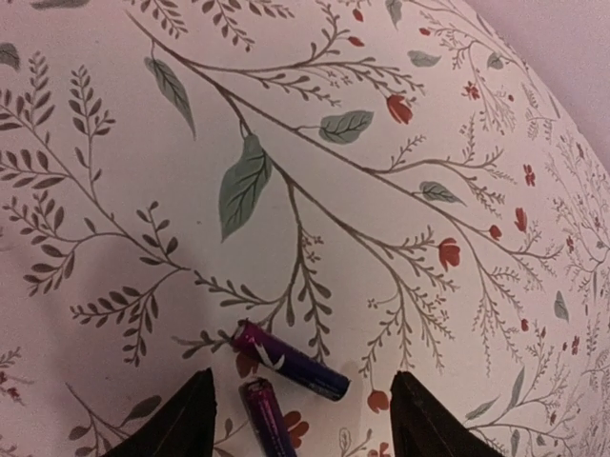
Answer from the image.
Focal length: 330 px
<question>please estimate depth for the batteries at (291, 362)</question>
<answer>0.098 meters.</answer>
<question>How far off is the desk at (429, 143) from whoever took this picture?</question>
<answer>0.152 meters.</answer>
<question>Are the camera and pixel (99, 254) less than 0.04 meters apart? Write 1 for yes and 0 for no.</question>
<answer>0</answer>
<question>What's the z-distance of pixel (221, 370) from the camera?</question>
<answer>0.099 meters.</answer>
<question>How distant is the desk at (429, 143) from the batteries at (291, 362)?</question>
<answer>0.121 meters.</answer>
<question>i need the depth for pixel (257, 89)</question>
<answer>0.124 meters.</answer>
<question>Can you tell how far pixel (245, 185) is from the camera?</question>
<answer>0.114 meters.</answer>
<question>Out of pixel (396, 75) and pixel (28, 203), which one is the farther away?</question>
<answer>Pixel (396, 75).</answer>
